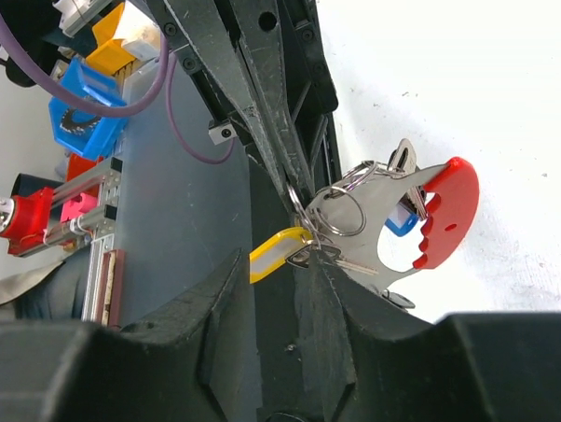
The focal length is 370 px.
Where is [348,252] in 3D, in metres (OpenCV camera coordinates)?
(0.030, 0.018, 0.163)

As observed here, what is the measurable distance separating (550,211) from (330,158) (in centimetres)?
27.5

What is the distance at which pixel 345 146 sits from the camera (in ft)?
1.727

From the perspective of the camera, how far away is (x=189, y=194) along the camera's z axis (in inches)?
27.17

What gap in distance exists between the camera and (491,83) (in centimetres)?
43.3

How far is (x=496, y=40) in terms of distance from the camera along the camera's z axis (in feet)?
1.460

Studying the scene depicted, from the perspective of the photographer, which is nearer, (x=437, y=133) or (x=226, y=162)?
(x=437, y=133)

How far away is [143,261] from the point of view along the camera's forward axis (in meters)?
0.709

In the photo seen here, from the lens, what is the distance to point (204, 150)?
704 mm

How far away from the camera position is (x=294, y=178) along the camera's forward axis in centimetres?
15.0

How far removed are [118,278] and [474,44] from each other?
0.711 m

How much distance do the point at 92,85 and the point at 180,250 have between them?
491 millimetres

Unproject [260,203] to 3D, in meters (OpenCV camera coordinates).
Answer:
(-0.031, -0.013, 0.581)

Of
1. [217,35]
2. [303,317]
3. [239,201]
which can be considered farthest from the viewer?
[239,201]

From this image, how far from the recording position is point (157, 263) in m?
0.684

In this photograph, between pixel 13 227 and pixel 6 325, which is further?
pixel 13 227

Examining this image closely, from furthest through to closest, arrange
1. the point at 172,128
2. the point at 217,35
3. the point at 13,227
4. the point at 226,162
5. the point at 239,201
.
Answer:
the point at 13,227 > the point at 172,128 > the point at 226,162 > the point at 239,201 > the point at 217,35

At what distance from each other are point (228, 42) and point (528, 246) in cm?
35.7

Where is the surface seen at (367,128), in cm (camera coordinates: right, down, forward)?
(12.2, -11.6, 51.3)

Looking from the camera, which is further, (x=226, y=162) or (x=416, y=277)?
(x=226, y=162)

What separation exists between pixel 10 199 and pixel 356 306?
3.599 ft

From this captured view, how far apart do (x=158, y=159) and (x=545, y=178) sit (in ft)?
2.226

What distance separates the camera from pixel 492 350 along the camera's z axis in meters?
0.032
